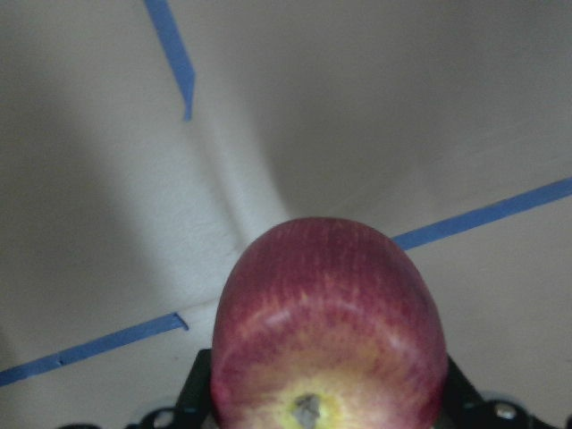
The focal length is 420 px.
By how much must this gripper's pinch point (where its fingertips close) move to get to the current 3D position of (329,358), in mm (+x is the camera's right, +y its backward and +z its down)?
(-1, 48, -19)

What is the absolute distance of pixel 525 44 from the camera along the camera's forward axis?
0.616 ft

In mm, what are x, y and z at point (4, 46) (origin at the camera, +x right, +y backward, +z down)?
(-129, -188, -78)

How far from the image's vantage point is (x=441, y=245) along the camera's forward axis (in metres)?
0.22

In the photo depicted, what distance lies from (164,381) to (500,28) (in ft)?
0.85

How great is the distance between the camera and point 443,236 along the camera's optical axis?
0.22 metres

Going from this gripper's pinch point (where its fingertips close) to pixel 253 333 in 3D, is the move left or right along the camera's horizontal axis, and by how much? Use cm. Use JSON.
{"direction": "left", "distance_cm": 2.2}

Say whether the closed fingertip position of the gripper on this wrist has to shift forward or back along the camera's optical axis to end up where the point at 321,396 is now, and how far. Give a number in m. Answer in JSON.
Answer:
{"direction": "back", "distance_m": 0.044}

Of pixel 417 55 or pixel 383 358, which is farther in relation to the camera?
pixel 417 55

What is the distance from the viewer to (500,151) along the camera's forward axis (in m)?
0.20

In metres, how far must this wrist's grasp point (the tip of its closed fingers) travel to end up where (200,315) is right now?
0.10

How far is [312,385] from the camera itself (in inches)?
4.57

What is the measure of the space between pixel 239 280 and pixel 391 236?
0.375 ft

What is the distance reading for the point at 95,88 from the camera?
19.4 cm

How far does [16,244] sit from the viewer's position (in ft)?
0.73

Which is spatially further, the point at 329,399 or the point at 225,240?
the point at 225,240

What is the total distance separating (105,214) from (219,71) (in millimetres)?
94

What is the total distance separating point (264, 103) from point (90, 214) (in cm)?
10.7

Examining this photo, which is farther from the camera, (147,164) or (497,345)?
(497,345)

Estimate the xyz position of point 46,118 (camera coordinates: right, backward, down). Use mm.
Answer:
(-116, -199, -47)

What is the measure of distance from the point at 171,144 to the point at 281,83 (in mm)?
61

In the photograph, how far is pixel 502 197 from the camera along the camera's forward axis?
0.694 feet

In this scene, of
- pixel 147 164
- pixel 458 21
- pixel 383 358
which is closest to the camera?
pixel 383 358

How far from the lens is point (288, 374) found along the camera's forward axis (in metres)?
0.12

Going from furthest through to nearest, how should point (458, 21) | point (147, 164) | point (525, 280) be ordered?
point (525, 280) > point (147, 164) > point (458, 21)

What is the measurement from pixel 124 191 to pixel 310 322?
5.49 inches

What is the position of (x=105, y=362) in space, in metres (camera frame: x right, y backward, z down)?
(-0.108, -0.246, 0.087)
